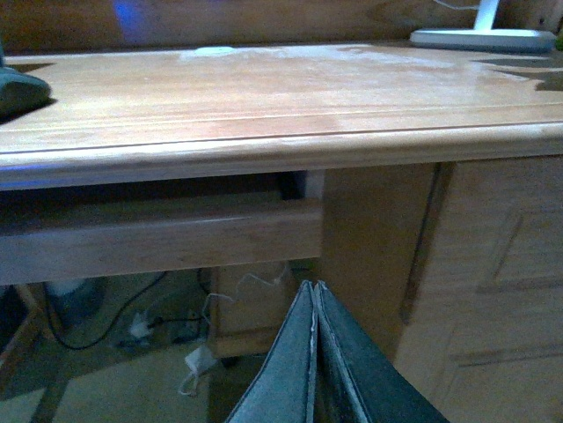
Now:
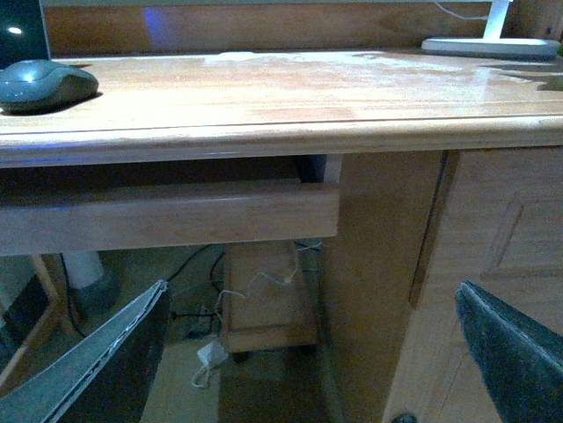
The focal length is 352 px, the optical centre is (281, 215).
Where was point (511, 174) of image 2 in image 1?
[509, 186]
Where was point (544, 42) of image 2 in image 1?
[537, 34]
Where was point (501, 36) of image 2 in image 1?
[493, 27]
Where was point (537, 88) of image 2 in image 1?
[535, 88]
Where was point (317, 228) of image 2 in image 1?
[298, 251]
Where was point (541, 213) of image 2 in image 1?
[540, 225]
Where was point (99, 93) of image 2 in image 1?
[53, 100]
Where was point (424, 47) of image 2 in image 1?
[413, 39]
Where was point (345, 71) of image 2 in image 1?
[329, 69]
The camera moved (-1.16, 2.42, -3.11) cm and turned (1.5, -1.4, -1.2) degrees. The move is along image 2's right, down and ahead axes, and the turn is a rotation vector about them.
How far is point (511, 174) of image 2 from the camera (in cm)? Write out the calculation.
In image 1: (509, 186)
Lens distortion: small
With the camera's turn undone = (509, 186) rotated by (-1.5, 1.4, 1.2) degrees = (521, 200)
Disparity in y = 200 − 174 = 26 px
Pixels from centre = 200 − 215 = -15 px
Depth = (focal length × move down − pixels from centre × move ahead) ÷ disparity = (352 × 2.42 − (-15) × (-3.11)) ÷ 26 = (851.84 − 46.65) ÷ 26 = 805.19 ÷ 26 = 31.0 cm
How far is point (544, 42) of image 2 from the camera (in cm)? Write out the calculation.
In image 1: (537, 34)
Lens distortion: small
With the camera's turn undone = (537, 34) rotated by (-1.5, 1.4, 1.2) degrees = (551, 48)
Disparity in x = 551 − 544 = 7 px, too small to triangulate
Depth ≈ 55.9 cm
